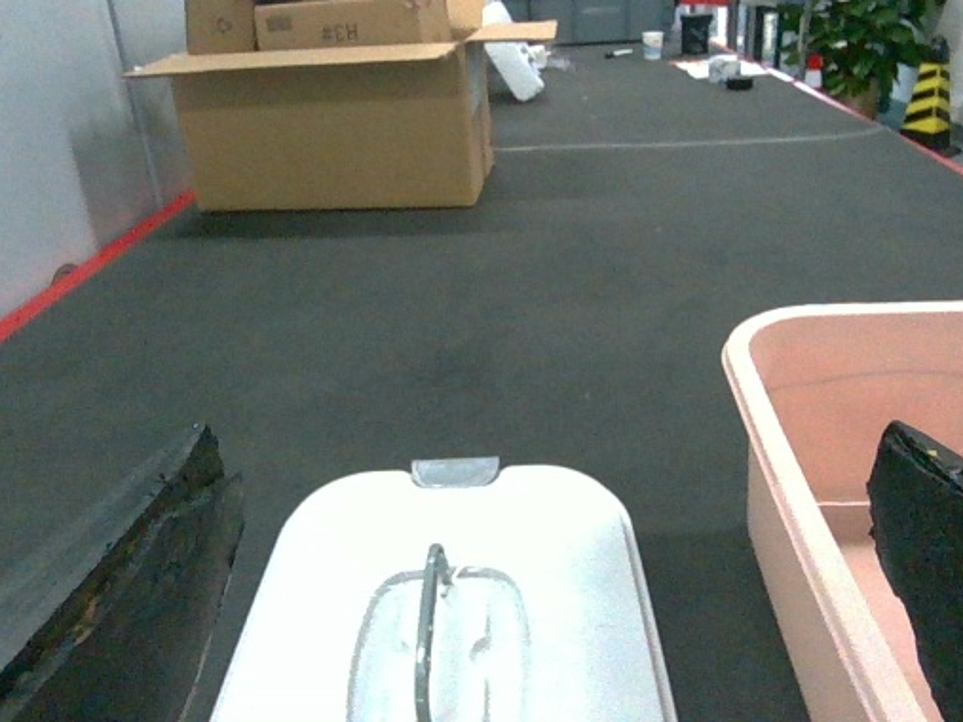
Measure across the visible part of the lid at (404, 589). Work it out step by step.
Actual span ≈ 23.9 cm
Edge pixels: (259, 589), (648, 589)
Span in the image = 648 - 259 = 389 px
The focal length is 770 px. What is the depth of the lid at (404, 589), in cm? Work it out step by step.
Distance = focal length · actual span / span in the image = 770 · 23.9 / 389 = 47.3 cm
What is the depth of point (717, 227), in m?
1.043
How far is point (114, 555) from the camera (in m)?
0.073
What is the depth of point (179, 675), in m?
0.085
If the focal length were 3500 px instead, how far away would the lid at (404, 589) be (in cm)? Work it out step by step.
Distance = focal length · actual span / span in the image = 3500 · 23.9 / 389 = 215.0 cm
